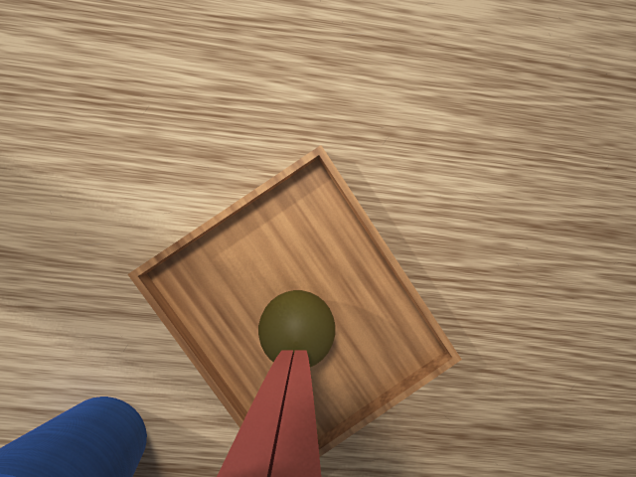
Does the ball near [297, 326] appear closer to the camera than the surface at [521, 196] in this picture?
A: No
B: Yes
B: Yes

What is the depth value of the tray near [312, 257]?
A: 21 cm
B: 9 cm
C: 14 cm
A: 21 cm

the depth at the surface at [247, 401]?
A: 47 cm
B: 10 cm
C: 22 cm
C: 22 cm

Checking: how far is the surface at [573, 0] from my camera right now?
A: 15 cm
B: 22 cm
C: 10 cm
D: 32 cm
B: 22 cm

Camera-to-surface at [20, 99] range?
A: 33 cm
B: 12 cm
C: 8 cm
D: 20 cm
D: 20 cm

